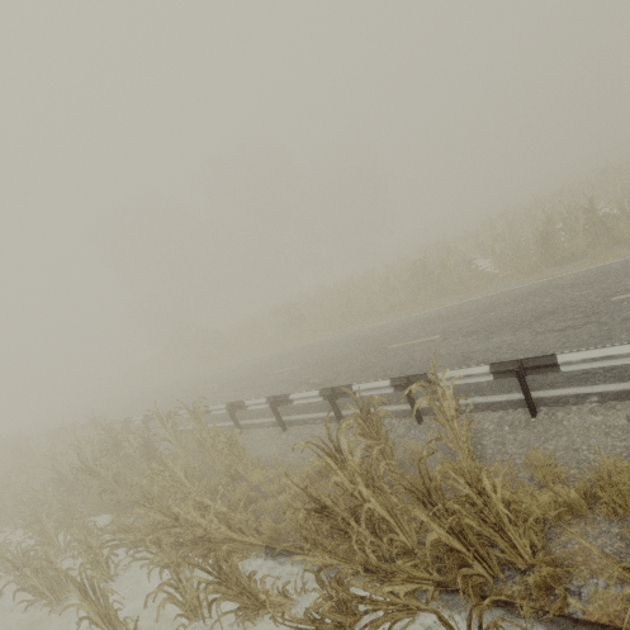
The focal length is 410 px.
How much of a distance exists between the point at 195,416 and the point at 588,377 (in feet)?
28.3

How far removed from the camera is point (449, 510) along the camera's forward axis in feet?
12.8

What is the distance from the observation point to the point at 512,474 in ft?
17.1

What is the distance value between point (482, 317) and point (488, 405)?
4.83 metres

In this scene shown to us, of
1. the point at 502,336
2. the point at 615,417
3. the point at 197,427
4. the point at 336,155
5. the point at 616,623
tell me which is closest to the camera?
the point at 616,623

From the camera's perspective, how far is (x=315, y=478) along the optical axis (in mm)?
7180

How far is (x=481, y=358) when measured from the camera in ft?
28.9

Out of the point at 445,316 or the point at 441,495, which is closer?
the point at 441,495

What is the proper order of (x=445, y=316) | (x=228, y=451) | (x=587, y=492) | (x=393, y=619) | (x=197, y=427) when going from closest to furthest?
1. (x=393, y=619)
2. (x=587, y=492)
3. (x=228, y=451)
4. (x=197, y=427)
5. (x=445, y=316)

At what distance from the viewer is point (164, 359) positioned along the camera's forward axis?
34.9 m

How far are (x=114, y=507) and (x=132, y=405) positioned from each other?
15.8 m

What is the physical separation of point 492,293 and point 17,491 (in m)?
16.7

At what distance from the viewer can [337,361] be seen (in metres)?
13.6

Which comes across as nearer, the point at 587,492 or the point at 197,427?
the point at 587,492

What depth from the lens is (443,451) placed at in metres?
6.52

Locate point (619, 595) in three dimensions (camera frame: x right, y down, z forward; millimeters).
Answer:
(2737, 2524, 3416)

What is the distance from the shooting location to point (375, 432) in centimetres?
618

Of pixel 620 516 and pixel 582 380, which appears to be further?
pixel 582 380
